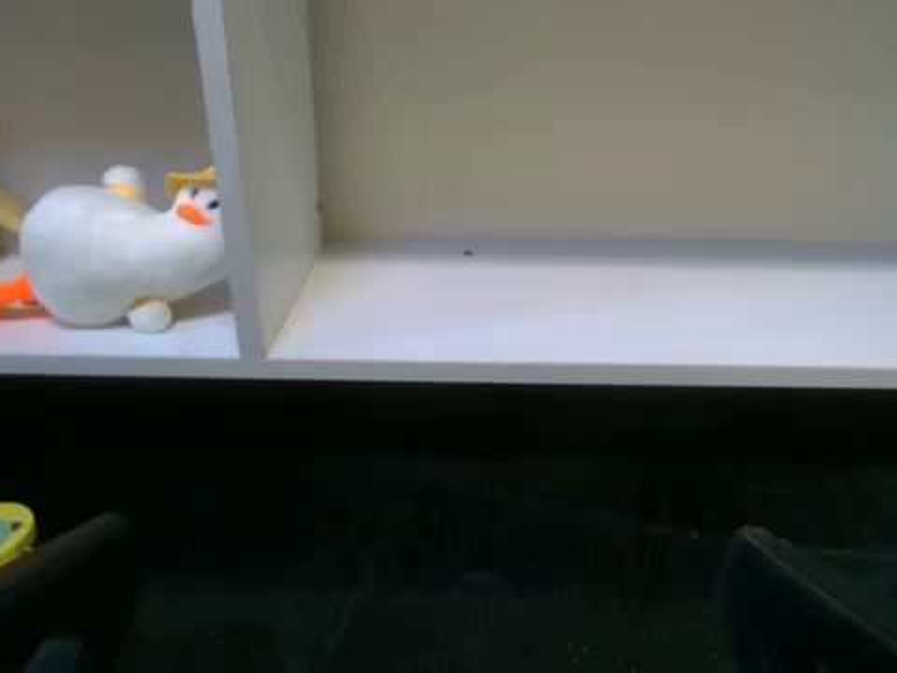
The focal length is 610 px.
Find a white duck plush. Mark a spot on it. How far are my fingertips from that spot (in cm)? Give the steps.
Where the fingertips would meet: pixel (432, 530), depth ≈ 9.9 cm
White duck plush: pixel (120, 258), depth ≈ 30.0 cm
Forward = object depth - fingertip depth = 30.0 - 9.9 = 20.1 cm
Right of the fingertips ≈ -15.3 cm
Down from the fingertips ≈ -7.2 cm
Distance = sqrt(forward^2 + right^2 + down^2) = sqrt(20.1^2 + (-15.3)^2 + (-7.2)^2) = 26.3 cm
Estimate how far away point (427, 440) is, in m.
0.376
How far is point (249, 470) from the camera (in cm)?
35.7
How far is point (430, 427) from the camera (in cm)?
38.3
